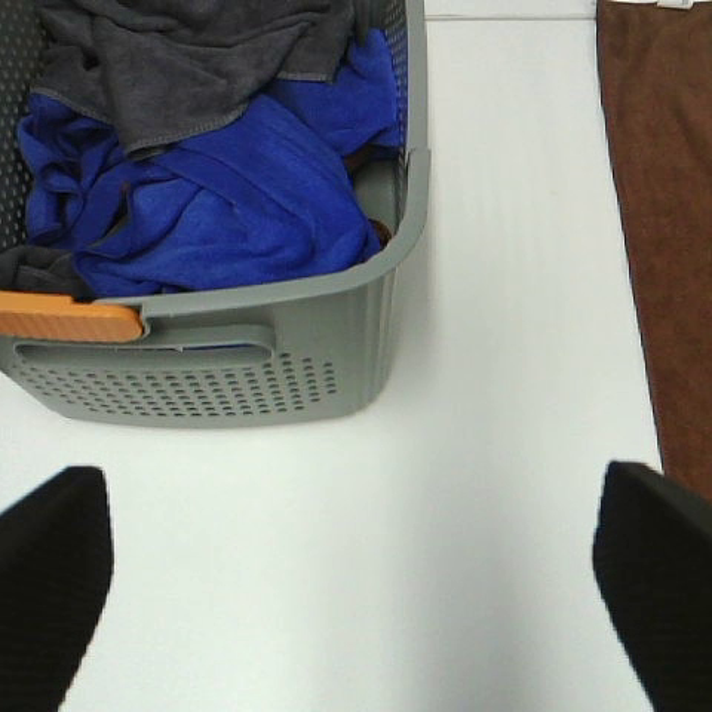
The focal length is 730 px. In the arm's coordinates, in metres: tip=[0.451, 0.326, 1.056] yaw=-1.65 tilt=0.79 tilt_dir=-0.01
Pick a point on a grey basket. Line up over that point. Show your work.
Grey basket: at (217, 347)
Where the gripper would land: (373, 620)
Error right in the image ≈ -0.076 m
Error up in the image ≈ 0.117 m
Image right, in the arm's axes = (cos(yaw), sin(yaw)) = (cos(-1.65), sin(-1.65)) = (-0.079, -0.997)
Image up, in the arm's axes = (-sin(yaw), cos(yaw)) = (0.997, -0.079)
Move = error right × image right + error up × image up = -0.076 × (-0.079, -0.997) + 0.117 × (0.997, -0.079) = (0.123, 0.067) m
New position = tip + move = (0.451, 0.326) + (0.123, 0.067) = (0.574, 0.393) m
Length of the move = √(0.123² + 0.067²) = 0.140 m
Lined up already (within 0.02 m)? 0.140 ≥ 0.02, so no
